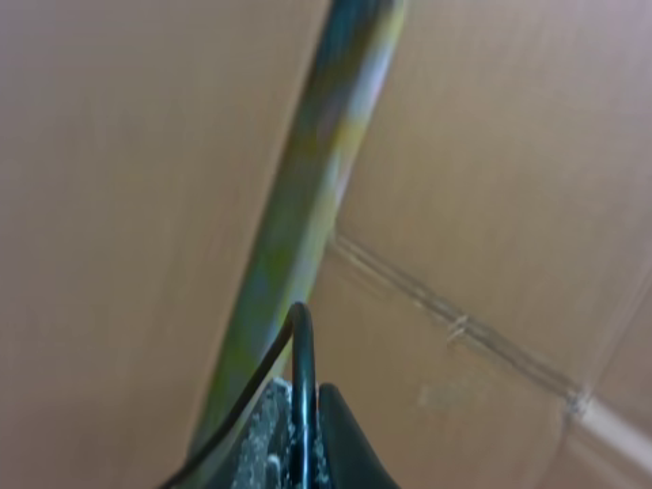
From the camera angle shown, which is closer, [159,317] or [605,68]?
[605,68]

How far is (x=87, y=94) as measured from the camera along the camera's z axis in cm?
24.6

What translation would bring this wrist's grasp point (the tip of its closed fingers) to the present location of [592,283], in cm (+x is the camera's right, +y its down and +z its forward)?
(12.8, -1.6, 11.4)

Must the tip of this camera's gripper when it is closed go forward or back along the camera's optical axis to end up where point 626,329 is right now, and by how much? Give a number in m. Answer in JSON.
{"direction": "forward", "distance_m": 0.101}

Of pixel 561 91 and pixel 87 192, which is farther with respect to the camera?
pixel 87 192

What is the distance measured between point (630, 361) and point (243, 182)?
9.96 inches

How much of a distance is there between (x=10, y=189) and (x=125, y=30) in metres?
0.112

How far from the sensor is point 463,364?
257mm

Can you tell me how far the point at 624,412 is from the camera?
0.194 meters

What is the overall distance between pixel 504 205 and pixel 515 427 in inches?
4.62

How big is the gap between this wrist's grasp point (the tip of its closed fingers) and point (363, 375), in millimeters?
235

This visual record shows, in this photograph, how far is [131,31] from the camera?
0.795ft

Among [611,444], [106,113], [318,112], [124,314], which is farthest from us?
[318,112]

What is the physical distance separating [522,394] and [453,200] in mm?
116

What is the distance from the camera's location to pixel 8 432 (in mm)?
302

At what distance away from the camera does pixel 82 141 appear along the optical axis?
256mm

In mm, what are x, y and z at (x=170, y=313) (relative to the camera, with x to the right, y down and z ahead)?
(-121, 53, 339)

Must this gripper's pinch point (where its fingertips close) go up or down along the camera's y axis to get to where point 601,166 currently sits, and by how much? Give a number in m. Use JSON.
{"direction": "up", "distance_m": 0.071}

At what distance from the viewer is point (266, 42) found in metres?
0.290

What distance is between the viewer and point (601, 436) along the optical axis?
0.199 metres

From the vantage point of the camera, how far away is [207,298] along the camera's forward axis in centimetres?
35.2

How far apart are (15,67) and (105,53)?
0.045 metres

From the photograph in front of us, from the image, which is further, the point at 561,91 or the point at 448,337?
the point at 448,337

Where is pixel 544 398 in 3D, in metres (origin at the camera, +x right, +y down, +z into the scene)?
(0.108, 0.076, 0.220)

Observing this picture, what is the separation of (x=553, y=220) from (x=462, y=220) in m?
0.054

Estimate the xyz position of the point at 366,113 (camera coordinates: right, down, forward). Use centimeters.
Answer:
(3.2, -10.4, 35.0)

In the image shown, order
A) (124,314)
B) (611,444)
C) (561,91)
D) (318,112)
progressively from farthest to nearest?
1. (318,112)
2. (124,314)
3. (561,91)
4. (611,444)
